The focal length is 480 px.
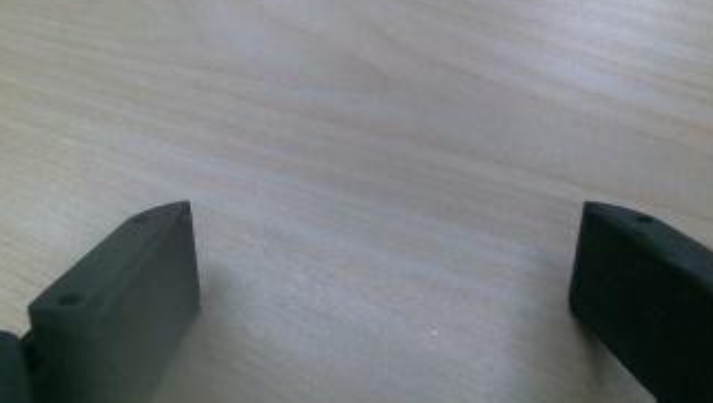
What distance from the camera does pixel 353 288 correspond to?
0.104m

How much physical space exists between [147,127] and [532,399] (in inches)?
4.31

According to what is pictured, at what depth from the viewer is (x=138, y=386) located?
6.5cm

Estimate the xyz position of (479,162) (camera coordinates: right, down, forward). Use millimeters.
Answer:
(30, -10, 120)

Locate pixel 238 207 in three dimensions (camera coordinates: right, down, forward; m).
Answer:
(-0.028, 0.001, 0.113)

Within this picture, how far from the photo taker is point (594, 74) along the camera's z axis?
0.135 metres

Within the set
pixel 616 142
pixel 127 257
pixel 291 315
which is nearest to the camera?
pixel 127 257

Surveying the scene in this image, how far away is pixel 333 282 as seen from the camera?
10.4 cm

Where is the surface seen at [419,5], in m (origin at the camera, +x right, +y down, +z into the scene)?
(0.019, -0.060, 0.146)

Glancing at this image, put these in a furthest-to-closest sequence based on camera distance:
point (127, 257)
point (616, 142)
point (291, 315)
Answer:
point (616, 142) > point (291, 315) > point (127, 257)

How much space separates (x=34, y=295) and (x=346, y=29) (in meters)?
0.105

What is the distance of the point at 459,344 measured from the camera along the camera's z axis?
0.099 metres

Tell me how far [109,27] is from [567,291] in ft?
0.469

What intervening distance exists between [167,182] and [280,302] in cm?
4.2

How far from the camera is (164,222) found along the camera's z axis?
75mm

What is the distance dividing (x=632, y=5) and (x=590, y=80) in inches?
1.44

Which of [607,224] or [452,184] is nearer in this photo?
[607,224]

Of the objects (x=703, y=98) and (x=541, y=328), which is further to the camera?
(x=703, y=98)

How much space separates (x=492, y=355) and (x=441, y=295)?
15mm

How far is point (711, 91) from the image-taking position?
13.2cm

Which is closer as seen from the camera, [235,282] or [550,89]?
[235,282]

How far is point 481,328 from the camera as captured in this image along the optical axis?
0.330ft

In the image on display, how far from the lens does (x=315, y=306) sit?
10.2cm
